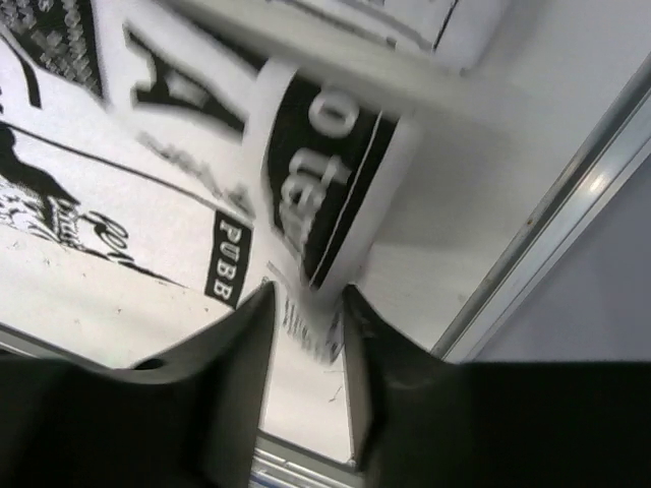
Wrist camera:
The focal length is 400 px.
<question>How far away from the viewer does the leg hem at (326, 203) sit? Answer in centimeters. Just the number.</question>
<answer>14.7</answer>
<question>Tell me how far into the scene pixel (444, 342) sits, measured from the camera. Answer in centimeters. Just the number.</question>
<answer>19.2</answer>
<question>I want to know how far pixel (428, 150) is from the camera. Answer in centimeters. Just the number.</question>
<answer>13.5</answer>
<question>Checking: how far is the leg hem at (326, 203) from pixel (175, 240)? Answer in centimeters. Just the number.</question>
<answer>8.6</answer>
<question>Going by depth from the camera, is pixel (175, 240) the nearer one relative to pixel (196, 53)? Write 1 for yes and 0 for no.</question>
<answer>0</answer>
